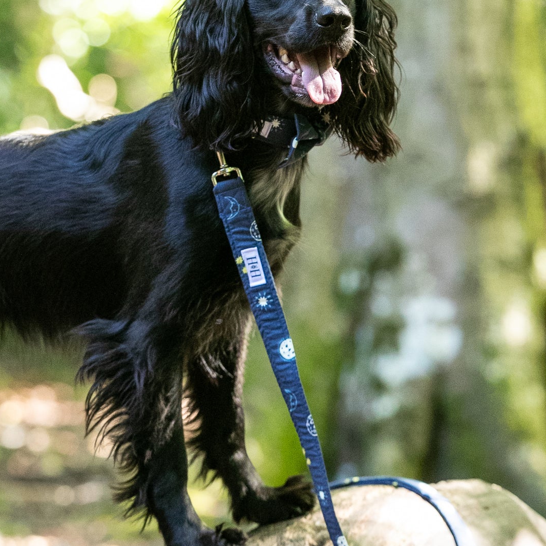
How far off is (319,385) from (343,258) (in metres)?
0.71

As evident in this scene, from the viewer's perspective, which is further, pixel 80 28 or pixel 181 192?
pixel 80 28

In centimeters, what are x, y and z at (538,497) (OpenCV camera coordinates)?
(127, 108, 382)

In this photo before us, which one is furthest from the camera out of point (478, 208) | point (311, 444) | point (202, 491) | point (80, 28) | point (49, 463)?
point (80, 28)

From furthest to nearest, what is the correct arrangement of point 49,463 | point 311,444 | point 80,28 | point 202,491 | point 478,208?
point 80,28 → point 49,463 → point 202,491 → point 478,208 → point 311,444

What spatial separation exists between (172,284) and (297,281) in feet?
7.07

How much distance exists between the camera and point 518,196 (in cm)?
424

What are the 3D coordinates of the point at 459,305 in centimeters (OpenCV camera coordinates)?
(96, 17, 409)

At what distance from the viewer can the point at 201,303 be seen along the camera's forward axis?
2393mm

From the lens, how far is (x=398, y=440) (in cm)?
411

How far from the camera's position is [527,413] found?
156 inches

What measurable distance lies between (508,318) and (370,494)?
1814mm

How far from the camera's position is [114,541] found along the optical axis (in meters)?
5.31

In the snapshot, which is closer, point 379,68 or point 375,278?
point 379,68

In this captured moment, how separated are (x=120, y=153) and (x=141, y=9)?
23.4ft

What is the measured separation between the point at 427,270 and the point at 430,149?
64 centimetres

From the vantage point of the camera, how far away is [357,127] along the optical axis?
2546 millimetres

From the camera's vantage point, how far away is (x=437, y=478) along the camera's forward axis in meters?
4.08

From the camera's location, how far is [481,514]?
2612 millimetres

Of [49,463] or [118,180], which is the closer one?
[118,180]

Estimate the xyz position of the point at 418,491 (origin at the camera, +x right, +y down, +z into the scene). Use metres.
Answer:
(0.46, 0.69, 2.51)

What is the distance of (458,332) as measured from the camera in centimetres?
407

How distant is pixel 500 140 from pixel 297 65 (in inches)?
86.6
